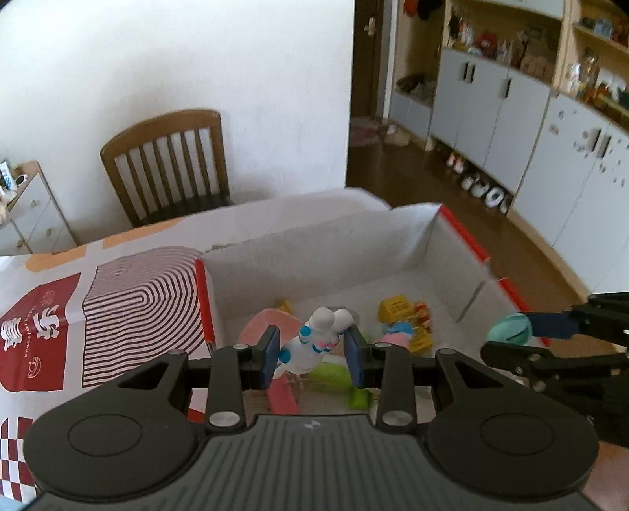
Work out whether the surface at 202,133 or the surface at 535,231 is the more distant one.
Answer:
surface at 535,231
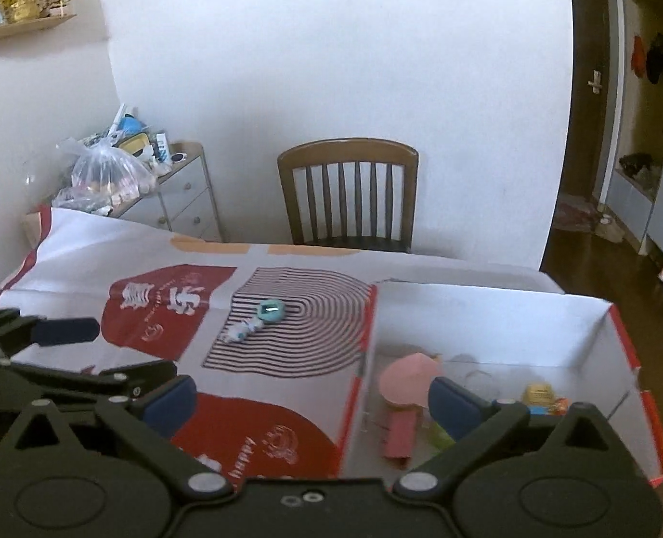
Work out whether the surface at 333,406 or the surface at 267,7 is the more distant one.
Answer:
surface at 267,7
